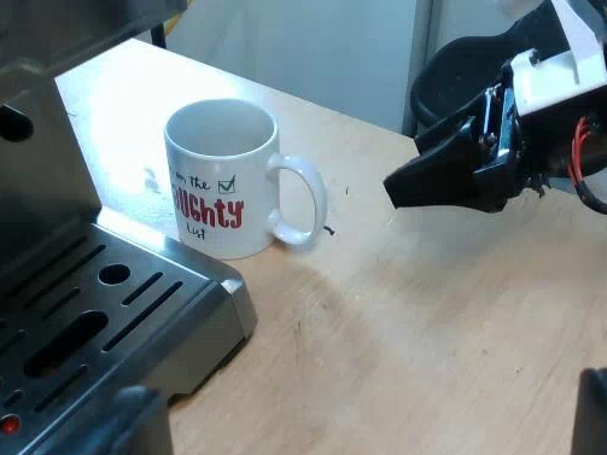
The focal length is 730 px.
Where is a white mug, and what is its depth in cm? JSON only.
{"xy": [226, 161], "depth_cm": 49.3}
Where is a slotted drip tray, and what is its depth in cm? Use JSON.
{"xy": [68, 316], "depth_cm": 42.7}
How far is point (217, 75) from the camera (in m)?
0.763
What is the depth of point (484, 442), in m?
0.449
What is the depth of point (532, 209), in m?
0.626
